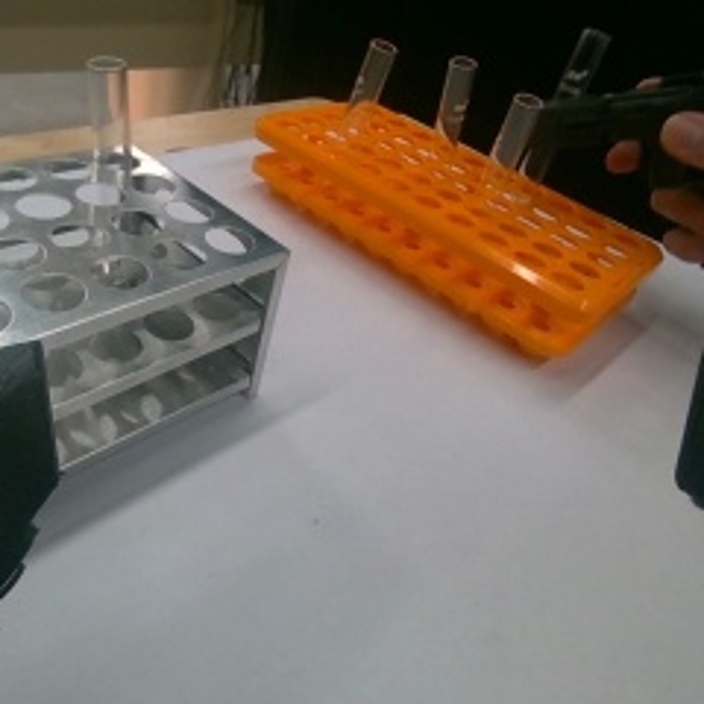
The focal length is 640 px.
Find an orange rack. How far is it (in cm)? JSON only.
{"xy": [535, 265], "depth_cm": 33.6}
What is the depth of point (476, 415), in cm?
30.2
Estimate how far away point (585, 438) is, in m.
0.305
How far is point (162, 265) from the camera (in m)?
0.213
